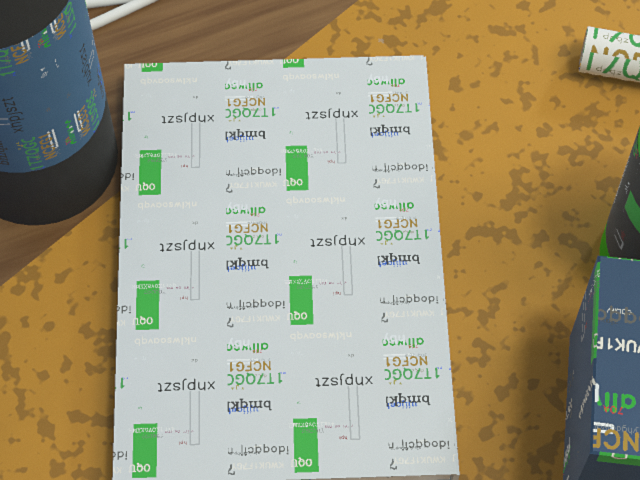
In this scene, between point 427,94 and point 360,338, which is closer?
point 360,338

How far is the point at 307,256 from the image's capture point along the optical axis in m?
0.569

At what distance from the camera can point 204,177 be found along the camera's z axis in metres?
0.585

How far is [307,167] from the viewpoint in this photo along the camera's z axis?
0.587 metres

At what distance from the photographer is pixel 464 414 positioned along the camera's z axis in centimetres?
55.3

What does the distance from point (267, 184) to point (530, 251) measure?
0.336ft

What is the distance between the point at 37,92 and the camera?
0.515 meters

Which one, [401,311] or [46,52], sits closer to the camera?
[46,52]

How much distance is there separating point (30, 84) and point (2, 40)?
2.7 cm

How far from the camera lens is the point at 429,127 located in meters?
0.596

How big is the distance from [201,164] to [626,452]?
20.1cm

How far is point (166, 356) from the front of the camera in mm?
550

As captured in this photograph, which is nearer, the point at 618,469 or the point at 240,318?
the point at 618,469

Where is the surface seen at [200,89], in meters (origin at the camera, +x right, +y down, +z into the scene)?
(-0.047, -0.059, 0.603)

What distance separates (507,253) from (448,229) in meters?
0.024

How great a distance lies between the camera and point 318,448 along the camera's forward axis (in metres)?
0.534

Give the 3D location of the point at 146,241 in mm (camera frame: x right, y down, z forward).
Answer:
(-64, 1, 572)
